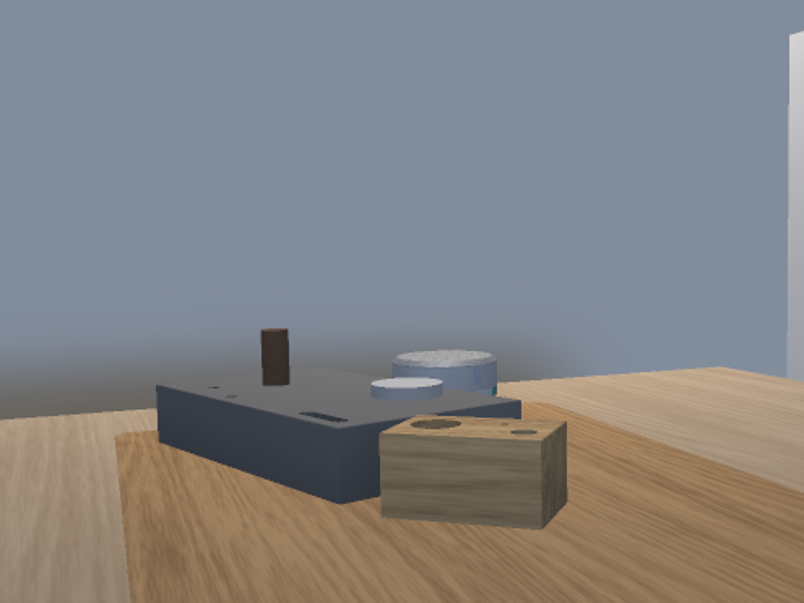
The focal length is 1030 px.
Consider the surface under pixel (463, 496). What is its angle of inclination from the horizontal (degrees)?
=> 90
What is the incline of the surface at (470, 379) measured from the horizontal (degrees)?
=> 90
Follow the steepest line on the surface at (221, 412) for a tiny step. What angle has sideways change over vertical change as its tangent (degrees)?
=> 0
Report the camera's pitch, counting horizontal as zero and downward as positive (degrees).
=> 3
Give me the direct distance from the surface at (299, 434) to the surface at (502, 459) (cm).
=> 12.4
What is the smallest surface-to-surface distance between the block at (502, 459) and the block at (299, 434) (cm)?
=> 0.7
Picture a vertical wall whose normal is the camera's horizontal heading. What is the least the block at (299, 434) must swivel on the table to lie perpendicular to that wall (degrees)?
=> 36
